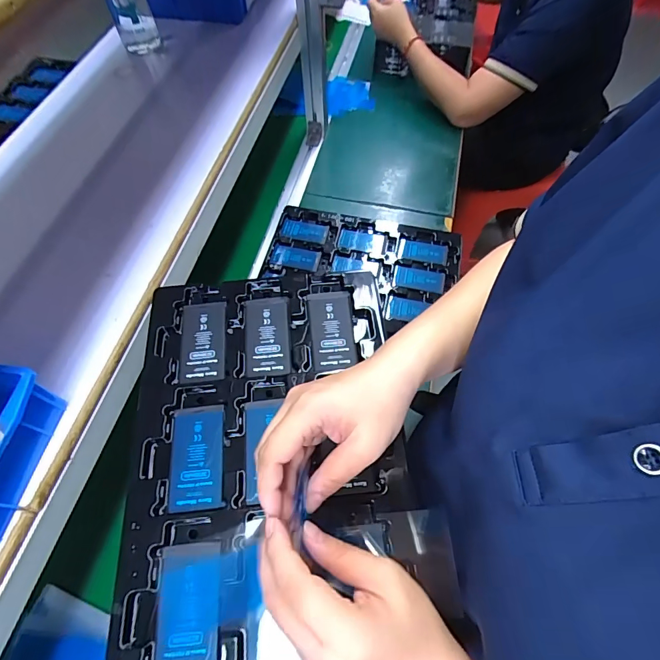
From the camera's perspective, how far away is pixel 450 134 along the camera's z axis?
0.87 m

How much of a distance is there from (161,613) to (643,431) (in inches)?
12.56

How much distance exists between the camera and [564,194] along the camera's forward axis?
0.806ft

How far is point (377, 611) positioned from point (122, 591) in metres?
0.19

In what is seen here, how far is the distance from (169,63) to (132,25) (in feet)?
0.22

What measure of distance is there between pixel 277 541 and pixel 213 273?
0.71 m

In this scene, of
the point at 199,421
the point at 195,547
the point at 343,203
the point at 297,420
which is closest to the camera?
the point at 297,420

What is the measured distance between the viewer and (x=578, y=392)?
0.634 feet

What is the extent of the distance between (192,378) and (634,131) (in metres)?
0.36

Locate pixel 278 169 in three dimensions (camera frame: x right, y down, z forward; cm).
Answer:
(-10.7, -33.5, 83.3)

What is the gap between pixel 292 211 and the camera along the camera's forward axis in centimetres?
74.2

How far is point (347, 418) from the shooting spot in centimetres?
25.7

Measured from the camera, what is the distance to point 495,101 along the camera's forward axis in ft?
2.75

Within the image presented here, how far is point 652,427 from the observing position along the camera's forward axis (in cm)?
16.2

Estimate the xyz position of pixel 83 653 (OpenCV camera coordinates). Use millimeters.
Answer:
(-279, 366, 454)

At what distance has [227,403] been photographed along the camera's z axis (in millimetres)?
357

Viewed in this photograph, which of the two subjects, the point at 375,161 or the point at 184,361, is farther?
the point at 375,161

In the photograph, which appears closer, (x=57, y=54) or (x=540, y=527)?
(x=540, y=527)

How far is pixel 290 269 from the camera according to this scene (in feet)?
2.26

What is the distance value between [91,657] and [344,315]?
0.48 meters

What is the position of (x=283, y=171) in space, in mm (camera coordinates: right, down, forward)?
(-98, -335, 844)

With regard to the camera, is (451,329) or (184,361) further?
(184,361)

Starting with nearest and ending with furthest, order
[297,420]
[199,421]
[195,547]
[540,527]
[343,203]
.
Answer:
[540,527] → [297,420] → [195,547] → [199,421] → [343,203]
